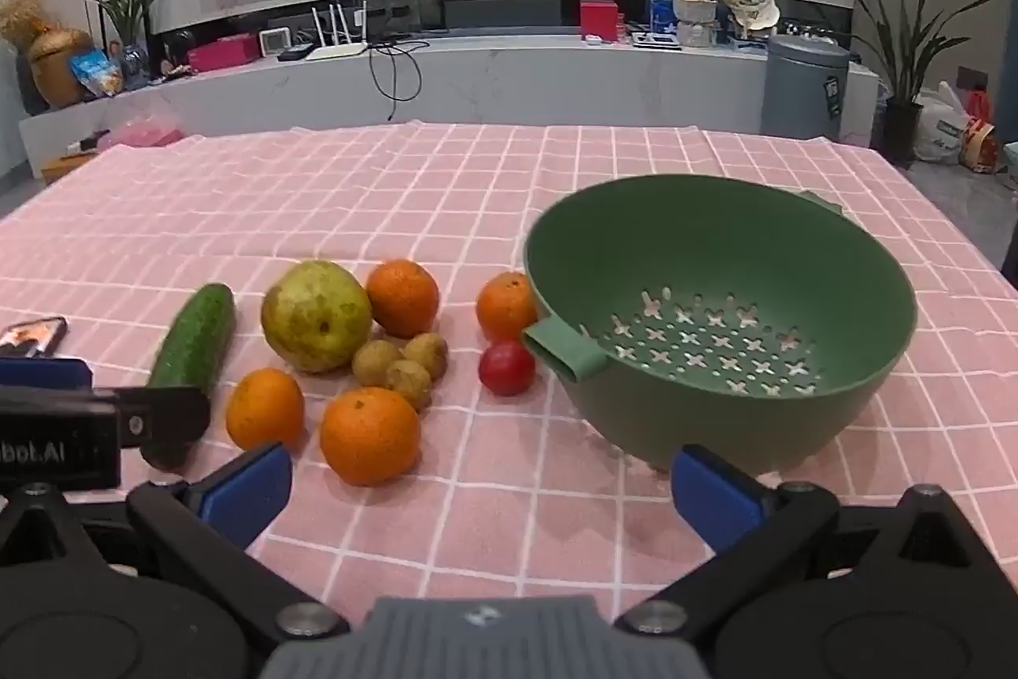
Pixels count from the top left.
Input: Drawing a vertical line through the small red fruit at 507,368, how many of the cucumber at 192,360 and the small red fruit at 507,368 lie strictly to its right in the picture: one or none?
Output: none
Input: Suppose the cucumber at 192,360 is pushed on its left side, camera view. Does it slide toward the small red fruit at 507,368?
Output: yes
